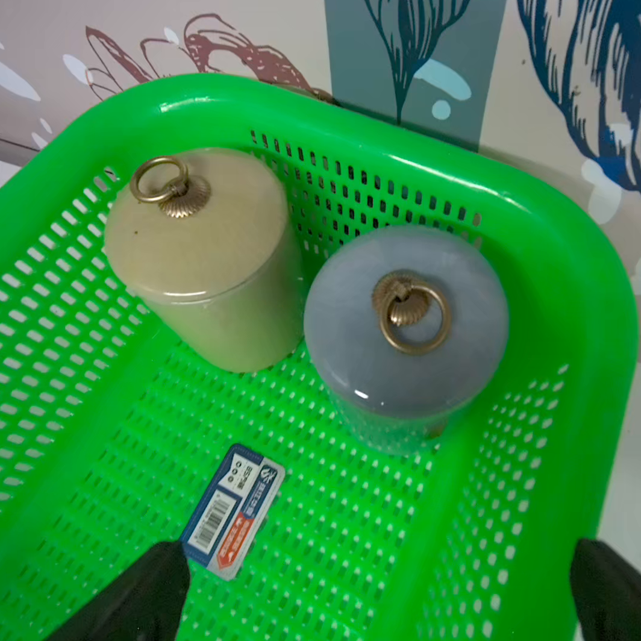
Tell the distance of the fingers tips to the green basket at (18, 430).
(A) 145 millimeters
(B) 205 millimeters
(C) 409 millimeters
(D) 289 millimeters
(B)
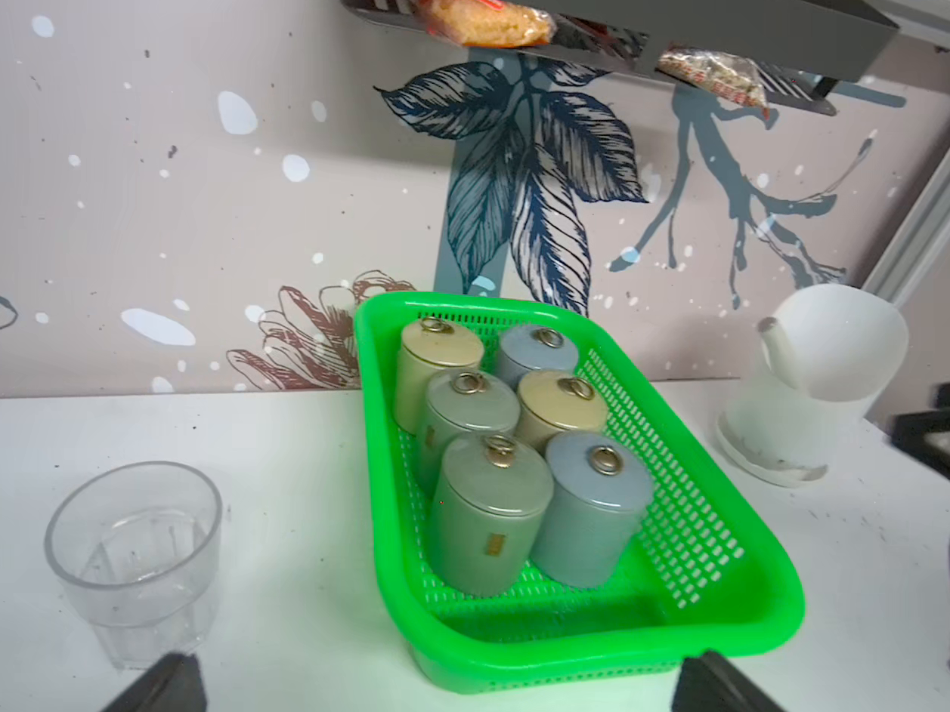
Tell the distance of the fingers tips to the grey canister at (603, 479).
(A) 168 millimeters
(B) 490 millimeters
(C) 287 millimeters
(C)
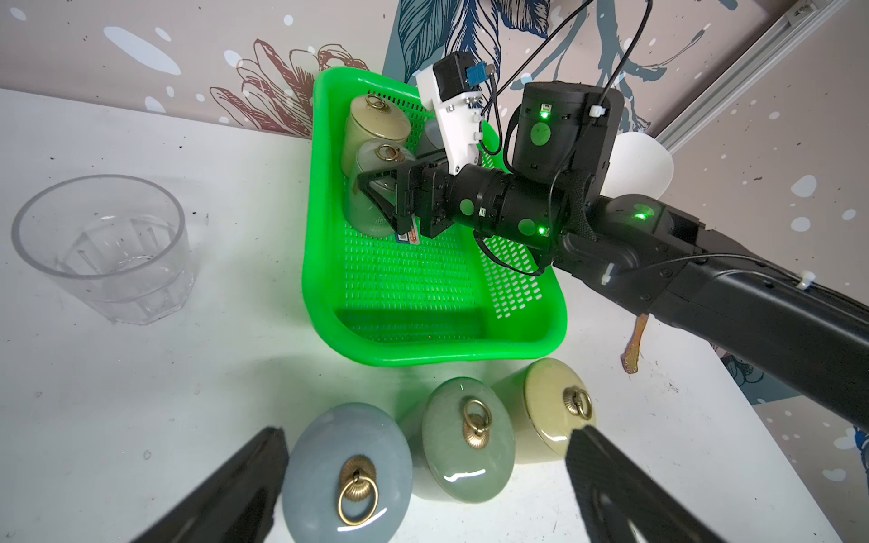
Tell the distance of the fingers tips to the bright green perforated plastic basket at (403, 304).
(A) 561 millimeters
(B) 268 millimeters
(B)
